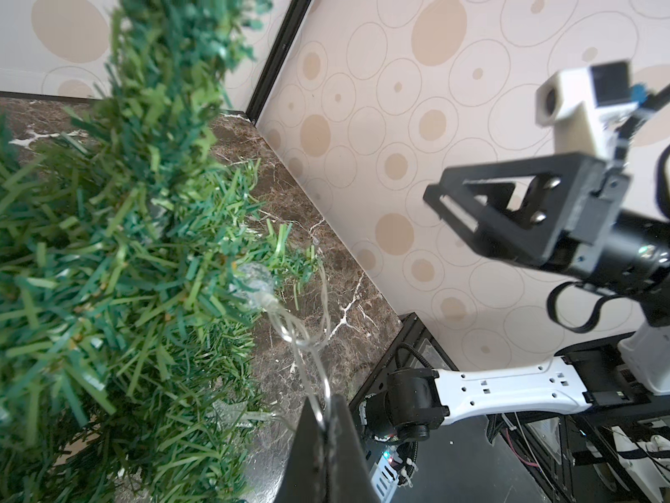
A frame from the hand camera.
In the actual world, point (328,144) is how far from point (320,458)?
76.9 cm
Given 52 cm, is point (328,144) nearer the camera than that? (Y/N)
N
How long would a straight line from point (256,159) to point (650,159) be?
74.7 cm
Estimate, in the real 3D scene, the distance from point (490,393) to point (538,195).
31.4 cm
